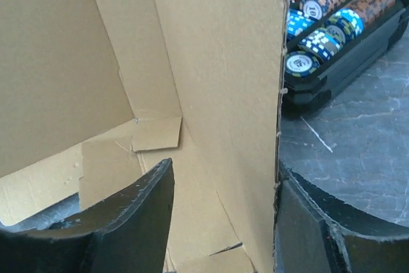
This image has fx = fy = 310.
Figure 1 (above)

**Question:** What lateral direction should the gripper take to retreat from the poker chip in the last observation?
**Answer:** left

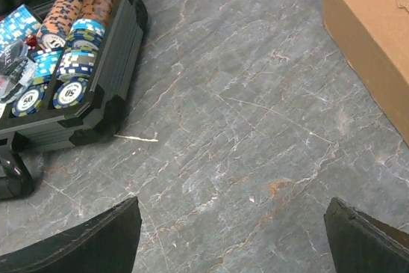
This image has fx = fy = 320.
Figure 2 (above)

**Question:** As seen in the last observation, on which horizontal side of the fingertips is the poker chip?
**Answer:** left

